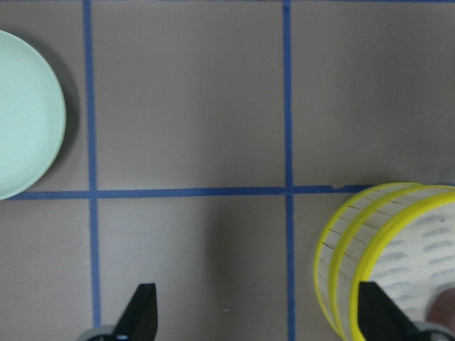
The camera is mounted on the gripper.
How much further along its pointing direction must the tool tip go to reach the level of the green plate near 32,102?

Roughly 25.1 cm.

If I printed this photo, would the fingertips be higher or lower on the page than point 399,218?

In the photo, the fingertips appear lower than point 399,218.

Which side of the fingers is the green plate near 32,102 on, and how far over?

About 25.2 cm left, I think.

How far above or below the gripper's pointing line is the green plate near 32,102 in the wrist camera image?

11.6 cm up in the tool frame.

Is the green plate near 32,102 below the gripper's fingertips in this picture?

No.

